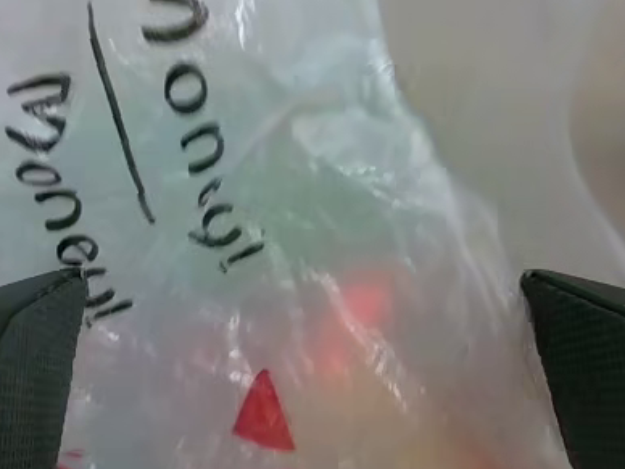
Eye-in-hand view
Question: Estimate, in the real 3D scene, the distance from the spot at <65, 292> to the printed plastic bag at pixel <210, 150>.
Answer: about 4.0 centimetres

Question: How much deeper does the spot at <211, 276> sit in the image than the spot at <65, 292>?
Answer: about 2.7 centimetres

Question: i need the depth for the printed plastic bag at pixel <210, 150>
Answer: about 11.7 centimetres

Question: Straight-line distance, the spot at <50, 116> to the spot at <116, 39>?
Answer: about 1.9 centimetres

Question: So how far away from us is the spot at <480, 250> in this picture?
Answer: about 11.1 centimetres

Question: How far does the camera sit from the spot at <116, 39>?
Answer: about 11.5 centimetres

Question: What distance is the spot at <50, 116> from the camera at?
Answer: about 11.5 centimetres

